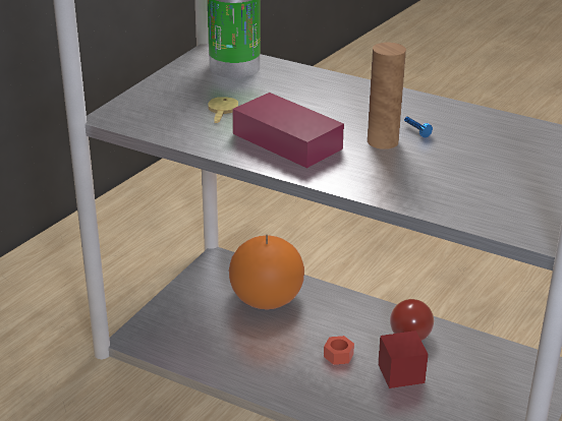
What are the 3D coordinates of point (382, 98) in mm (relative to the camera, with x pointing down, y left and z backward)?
(-89, -80, -824)

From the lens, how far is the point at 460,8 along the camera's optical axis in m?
1.813

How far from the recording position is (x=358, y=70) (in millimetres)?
1588

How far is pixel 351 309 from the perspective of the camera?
3.483 ft

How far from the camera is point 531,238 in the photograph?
737 millimetres

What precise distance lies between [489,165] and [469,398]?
9.53 inches

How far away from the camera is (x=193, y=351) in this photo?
39.50 inches

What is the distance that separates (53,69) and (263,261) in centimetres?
33.1

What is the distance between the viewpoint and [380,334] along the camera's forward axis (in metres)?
1.028

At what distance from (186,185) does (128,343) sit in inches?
12.72

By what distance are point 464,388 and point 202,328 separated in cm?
26.3

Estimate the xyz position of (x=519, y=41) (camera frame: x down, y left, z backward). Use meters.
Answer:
(-0.275, -0.388, -1.693)

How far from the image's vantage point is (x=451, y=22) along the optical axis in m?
1.757

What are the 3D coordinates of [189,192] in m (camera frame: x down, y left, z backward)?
(-0.022, 0.111, -1.277)

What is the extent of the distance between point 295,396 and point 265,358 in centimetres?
6.0

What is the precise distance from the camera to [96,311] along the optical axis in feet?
3.212

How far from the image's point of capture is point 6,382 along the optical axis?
0.980 m
